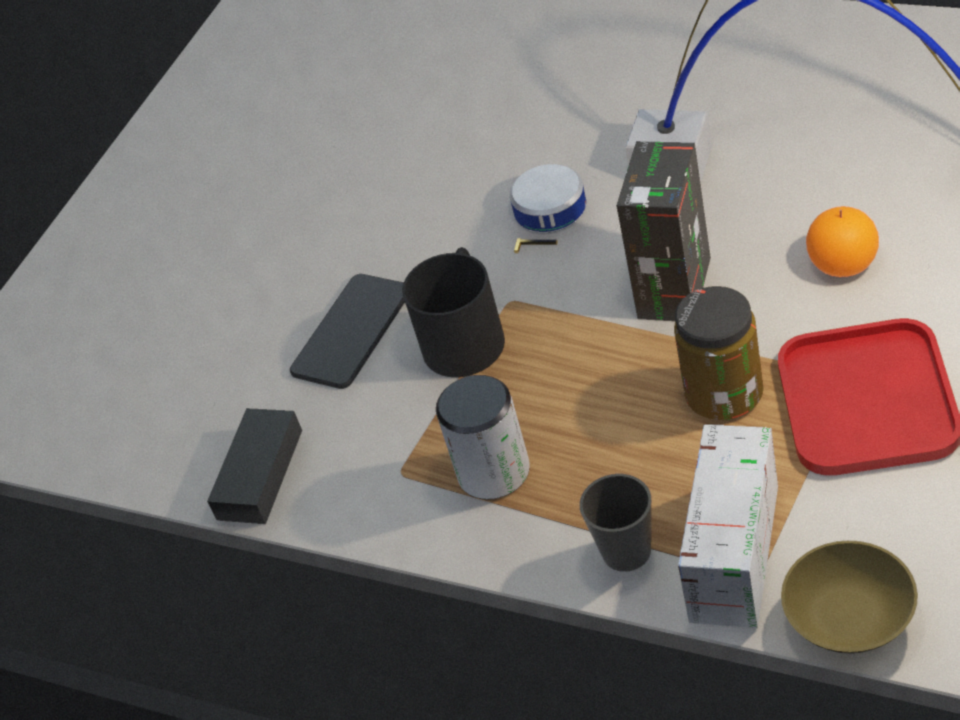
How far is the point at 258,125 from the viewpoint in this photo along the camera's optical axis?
2.181 meters

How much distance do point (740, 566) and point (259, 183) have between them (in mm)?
897

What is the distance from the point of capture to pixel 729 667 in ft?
8.404

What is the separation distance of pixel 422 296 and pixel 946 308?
0.545m

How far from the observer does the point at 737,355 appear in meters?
1.627

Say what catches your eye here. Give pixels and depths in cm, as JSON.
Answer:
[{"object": "box", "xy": [729, 526], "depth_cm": 149.7}, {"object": "block", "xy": [255, 466], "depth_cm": 173.7}]

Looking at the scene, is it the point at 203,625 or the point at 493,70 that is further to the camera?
the point at 203,625

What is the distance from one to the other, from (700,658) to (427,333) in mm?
1022

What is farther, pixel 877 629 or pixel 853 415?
pixel 853 415

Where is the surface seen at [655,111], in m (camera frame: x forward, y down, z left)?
(1.957, -0.286, -0.202)

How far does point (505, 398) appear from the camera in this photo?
1624mm

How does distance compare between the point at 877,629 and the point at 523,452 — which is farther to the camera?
the point at 523,452

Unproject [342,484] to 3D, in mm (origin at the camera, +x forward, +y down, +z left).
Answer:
(1740, 127, 141)

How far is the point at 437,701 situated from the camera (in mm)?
2623

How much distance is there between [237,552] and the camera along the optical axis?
290.3cm

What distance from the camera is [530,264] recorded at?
190.6 cm

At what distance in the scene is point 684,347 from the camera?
1636 mm

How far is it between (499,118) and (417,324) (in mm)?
424
